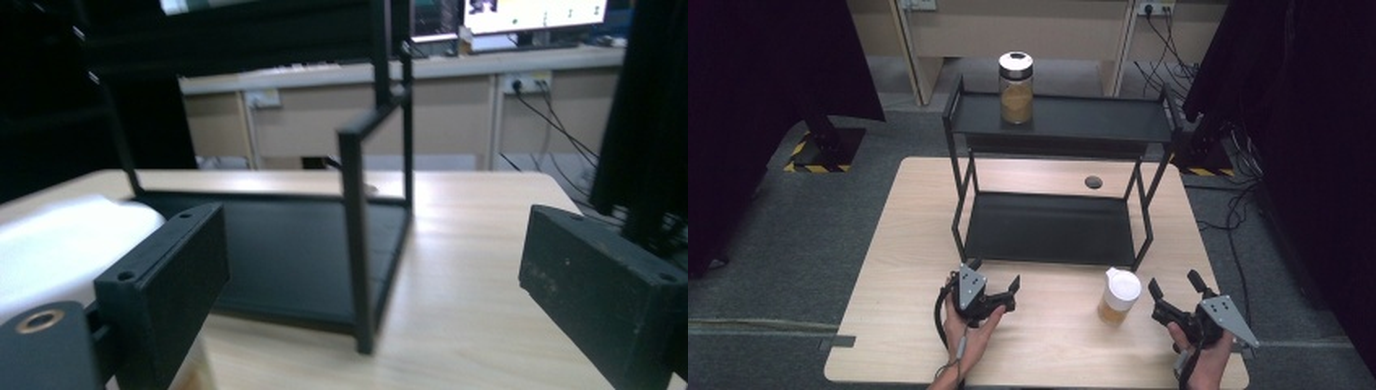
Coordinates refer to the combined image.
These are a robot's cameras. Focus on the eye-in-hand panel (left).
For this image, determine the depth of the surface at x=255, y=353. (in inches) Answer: ~7.9 inches
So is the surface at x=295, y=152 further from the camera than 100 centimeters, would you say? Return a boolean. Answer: True
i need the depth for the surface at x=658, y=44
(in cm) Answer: ~98.4 centimeters
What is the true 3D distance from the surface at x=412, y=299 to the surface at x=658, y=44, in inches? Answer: ~48.1 inches
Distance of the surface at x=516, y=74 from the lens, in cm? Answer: ~135.3 centimeters
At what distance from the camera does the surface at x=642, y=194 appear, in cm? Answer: ~101.2 centimeters
